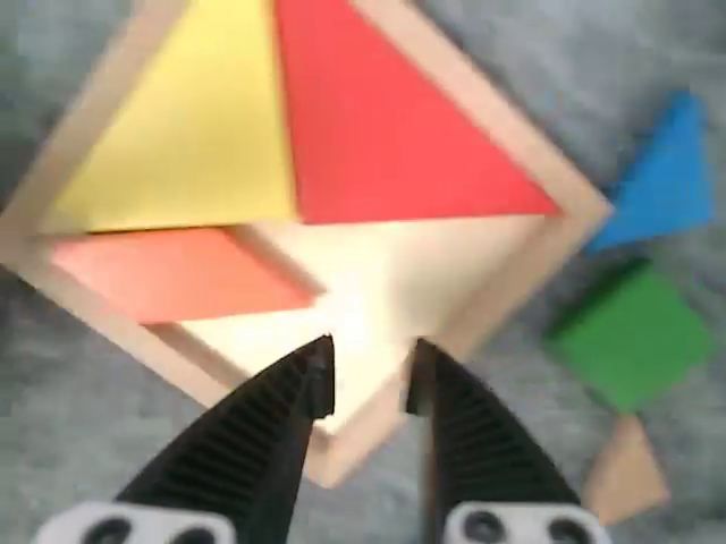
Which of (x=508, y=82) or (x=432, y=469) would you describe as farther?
(x=508, y=82)

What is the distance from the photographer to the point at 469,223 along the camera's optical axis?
5.71 inches

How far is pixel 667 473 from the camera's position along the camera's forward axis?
175 mm

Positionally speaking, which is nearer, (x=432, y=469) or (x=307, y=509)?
(x=432, y=469)

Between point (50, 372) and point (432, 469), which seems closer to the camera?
point (432, 469)

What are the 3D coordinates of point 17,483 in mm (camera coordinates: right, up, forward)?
(-115, -74, 173)

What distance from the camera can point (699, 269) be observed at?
15.2cm

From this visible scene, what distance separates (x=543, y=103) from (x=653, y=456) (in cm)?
12.4

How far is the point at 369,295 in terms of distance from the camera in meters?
0.15

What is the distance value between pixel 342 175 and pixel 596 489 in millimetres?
134

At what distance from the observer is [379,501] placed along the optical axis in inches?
6.95

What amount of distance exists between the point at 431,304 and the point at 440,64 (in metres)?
0.07

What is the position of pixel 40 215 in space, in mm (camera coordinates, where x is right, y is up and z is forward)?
(-85, 13, 138)

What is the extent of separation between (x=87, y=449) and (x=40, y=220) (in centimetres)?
7.9

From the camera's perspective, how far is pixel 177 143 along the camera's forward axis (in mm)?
131

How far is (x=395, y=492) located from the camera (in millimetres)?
175

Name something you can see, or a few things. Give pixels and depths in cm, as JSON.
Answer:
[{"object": "red triangle", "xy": [386, 137], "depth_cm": 13.1}, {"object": "green square", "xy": [631, 333], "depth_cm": 14.8}, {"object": "blue triangle", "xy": [664, 177], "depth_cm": 13.5}, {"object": "yellow triangle", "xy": [193, 137], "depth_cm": 13.0}, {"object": "tan triangle", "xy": [623, 477], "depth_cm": 16.5}, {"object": "orange parallelogram", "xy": [170, 278], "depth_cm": 14.3}]

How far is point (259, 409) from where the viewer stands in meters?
0.10
